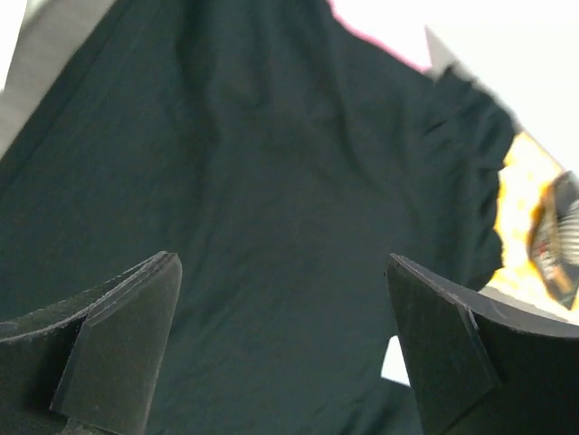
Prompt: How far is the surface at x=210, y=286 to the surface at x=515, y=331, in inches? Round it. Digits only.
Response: 11

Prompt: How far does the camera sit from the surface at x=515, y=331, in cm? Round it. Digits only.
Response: 7

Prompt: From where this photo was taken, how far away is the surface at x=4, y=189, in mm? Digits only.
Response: 249

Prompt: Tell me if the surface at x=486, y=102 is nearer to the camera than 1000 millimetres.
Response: Yes

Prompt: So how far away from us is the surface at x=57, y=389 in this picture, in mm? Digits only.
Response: 70

